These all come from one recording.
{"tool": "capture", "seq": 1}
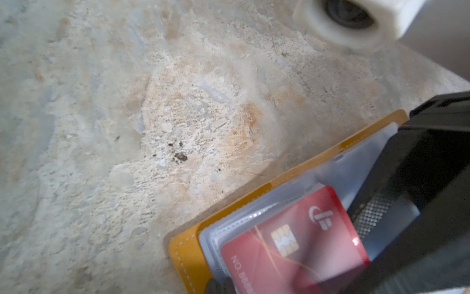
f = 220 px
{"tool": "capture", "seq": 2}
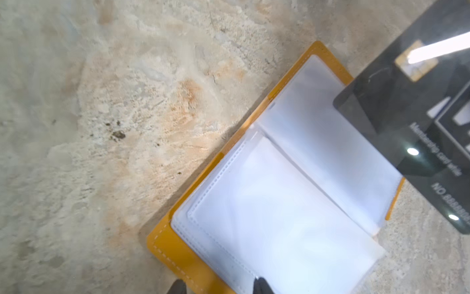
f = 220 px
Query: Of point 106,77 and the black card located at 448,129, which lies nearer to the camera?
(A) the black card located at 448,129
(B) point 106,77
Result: (A)
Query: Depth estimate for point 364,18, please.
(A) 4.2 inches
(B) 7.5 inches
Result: (B)
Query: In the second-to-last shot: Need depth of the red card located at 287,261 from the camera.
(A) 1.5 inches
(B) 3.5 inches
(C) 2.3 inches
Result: (B)
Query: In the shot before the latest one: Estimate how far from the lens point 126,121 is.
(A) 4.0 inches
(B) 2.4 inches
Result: (A)
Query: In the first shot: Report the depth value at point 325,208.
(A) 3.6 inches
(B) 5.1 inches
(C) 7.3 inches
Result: (A)
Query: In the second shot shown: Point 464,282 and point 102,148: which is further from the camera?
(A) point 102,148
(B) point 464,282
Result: (B)
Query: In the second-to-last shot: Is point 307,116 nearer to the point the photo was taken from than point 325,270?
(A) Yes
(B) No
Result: (B)
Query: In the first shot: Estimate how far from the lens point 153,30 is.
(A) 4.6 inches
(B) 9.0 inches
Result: (A)
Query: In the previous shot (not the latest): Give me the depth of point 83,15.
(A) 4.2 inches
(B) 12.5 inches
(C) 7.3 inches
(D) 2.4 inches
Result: (A)
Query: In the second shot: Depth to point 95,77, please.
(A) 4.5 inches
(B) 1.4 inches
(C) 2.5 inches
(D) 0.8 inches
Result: (A)
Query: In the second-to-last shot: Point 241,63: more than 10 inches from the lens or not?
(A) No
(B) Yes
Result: (A)
